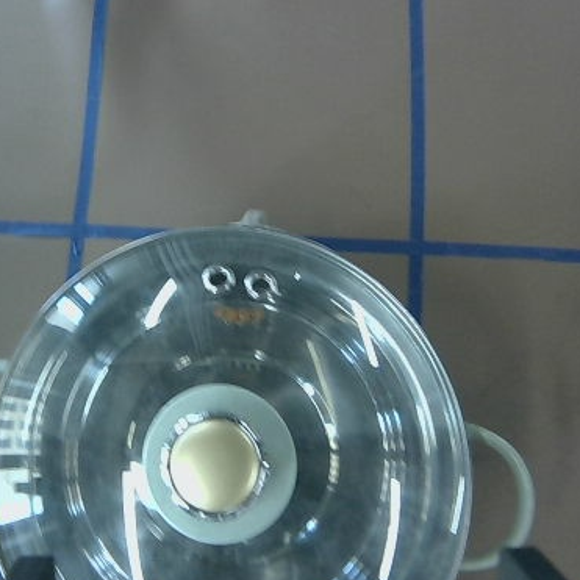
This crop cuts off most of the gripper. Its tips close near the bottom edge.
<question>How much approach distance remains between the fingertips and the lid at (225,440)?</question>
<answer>Something like 15.0 cm.</answer>
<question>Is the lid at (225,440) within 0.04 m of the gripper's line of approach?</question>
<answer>yep</answer>
